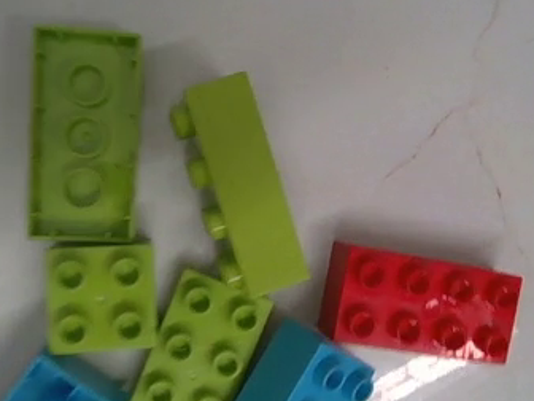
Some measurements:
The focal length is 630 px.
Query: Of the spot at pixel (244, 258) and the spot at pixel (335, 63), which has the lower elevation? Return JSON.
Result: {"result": "spot at pixel (335, 63)"}
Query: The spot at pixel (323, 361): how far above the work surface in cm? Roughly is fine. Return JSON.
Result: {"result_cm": 3}
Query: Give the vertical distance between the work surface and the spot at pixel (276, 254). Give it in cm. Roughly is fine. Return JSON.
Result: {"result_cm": 3}
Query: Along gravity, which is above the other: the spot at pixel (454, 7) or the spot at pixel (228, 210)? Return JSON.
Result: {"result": "spot at pixel (228, 210)"}
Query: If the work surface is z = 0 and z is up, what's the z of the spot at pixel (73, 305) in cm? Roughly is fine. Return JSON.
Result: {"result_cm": 2}
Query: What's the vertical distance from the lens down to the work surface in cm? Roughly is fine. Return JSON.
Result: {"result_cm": 21}
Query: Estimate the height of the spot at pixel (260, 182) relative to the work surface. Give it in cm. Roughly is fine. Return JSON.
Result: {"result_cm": 3}
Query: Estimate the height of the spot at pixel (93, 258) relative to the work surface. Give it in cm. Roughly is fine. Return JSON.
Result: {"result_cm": 2}
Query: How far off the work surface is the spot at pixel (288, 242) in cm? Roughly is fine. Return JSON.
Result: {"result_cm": 3}
